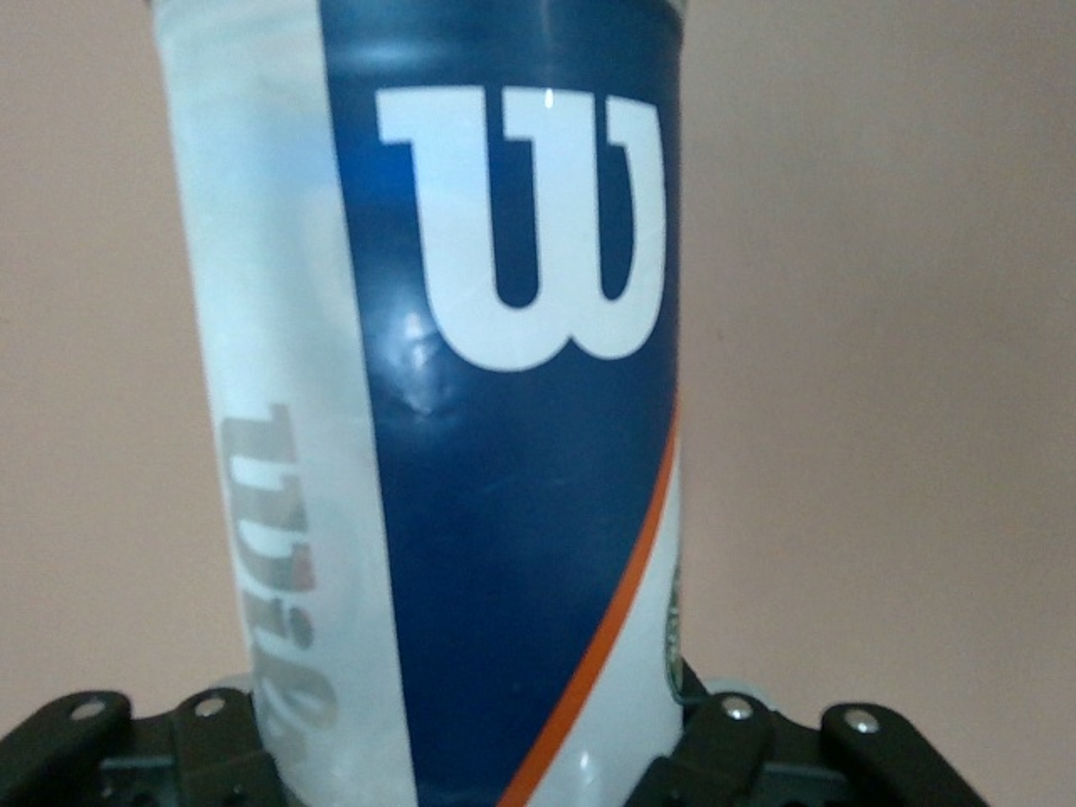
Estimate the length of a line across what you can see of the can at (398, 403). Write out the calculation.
Real size ~ 7.1 cm
Endpoints: (210, 403), (675, 403)
Apparent size = 675 - 210 = 465 px
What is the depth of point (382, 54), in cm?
7.8
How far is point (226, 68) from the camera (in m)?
0.082
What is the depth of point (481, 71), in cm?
7.9
